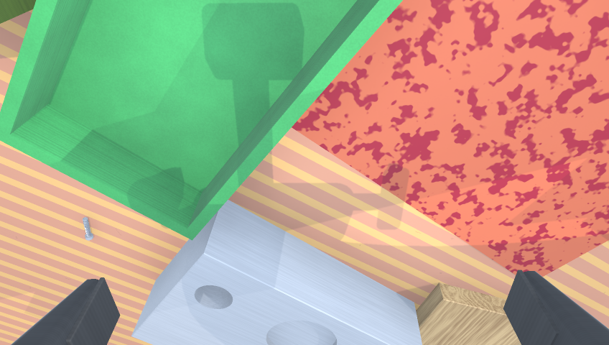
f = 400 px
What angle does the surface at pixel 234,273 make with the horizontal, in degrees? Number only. 1
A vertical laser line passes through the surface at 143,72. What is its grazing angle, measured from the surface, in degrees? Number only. 90
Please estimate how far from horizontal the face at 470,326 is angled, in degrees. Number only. 0
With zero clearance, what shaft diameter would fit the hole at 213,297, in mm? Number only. 22
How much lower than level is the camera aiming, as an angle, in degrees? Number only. 53
